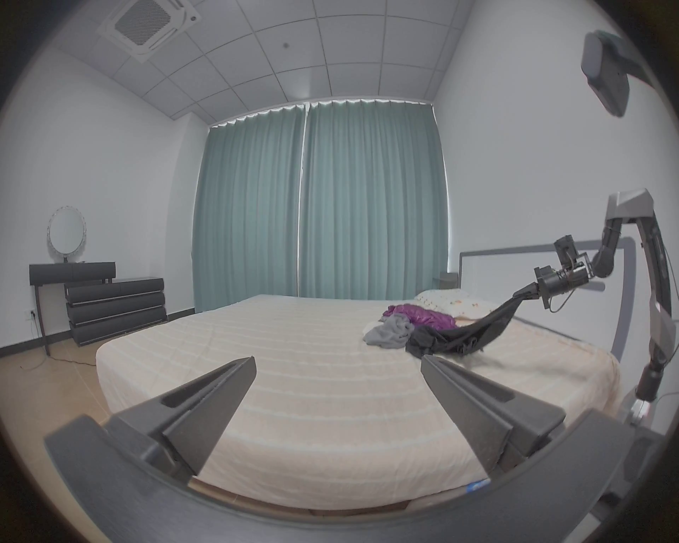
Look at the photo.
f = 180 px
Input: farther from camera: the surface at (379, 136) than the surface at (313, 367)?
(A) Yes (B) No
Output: (A) Yes
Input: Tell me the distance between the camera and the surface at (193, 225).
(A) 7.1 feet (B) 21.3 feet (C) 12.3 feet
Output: (A) 7.1 feet
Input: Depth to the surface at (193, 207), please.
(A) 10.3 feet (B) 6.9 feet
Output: (B) 6.9 feet
